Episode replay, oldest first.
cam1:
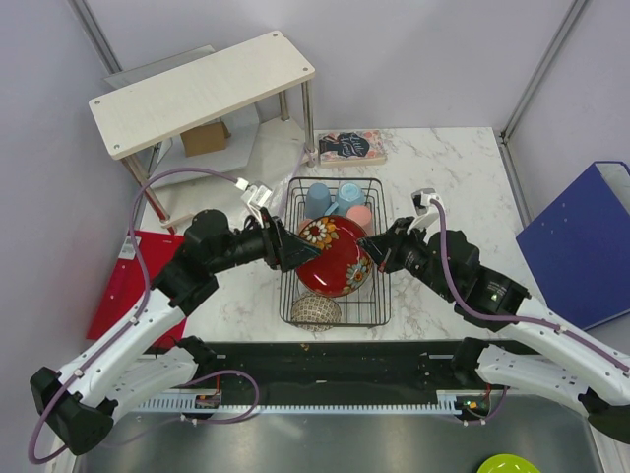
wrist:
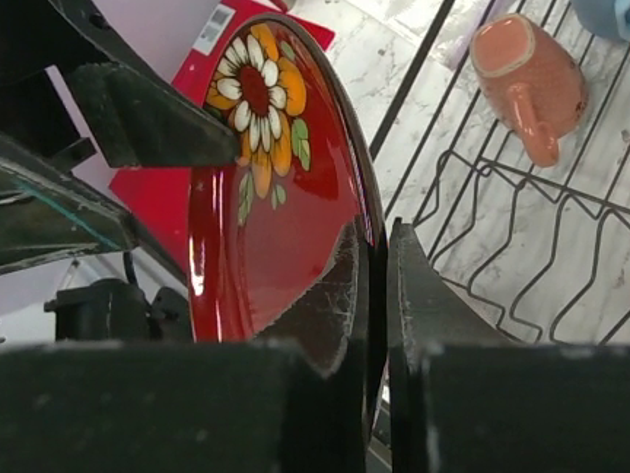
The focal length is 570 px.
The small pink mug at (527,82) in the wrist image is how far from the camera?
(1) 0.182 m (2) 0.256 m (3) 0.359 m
(3) 0.359 m
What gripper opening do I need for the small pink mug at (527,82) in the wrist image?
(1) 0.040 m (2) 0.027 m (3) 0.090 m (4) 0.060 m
(4) 0.060 m
